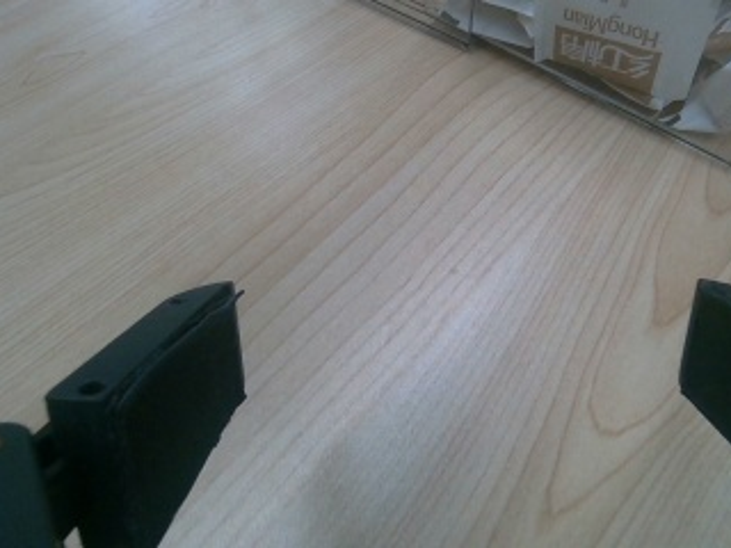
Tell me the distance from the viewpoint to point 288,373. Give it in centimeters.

15.8

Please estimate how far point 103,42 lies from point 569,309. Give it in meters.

0.256

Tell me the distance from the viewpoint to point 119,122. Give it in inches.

8.9

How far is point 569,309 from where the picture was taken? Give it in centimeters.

16.0

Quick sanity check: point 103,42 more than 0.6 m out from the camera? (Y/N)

N.

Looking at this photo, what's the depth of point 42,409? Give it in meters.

0.158

